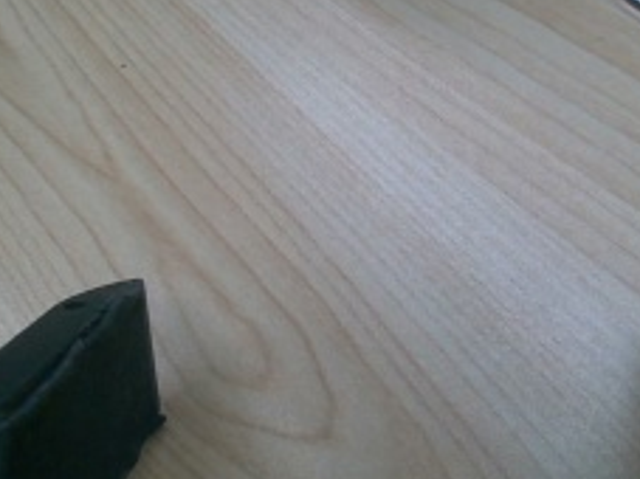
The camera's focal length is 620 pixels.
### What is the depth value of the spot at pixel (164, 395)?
Roughly 10.1 cm from the viewpoint.

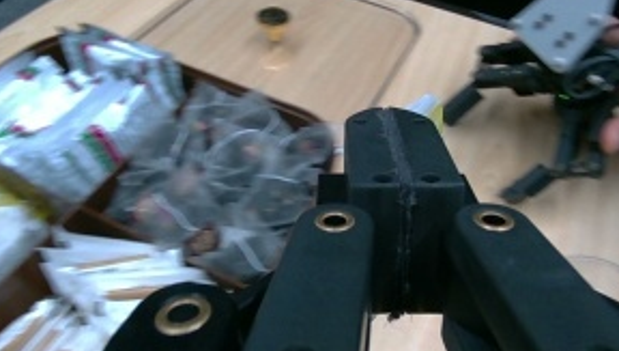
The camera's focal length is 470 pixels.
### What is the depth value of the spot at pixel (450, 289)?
Roughly 8.5 cm from the viewpoint.

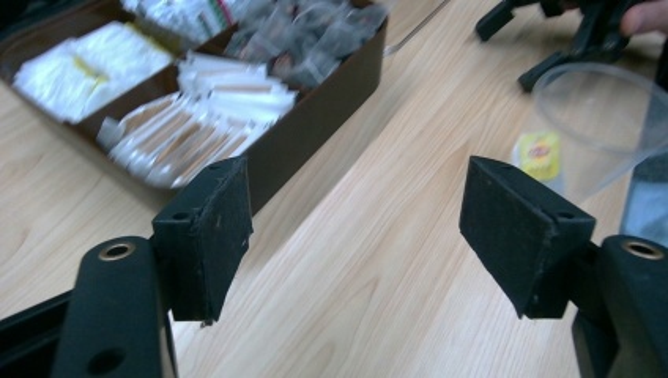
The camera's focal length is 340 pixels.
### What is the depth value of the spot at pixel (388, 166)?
Roughly 27.7 cm from the viewpoint.

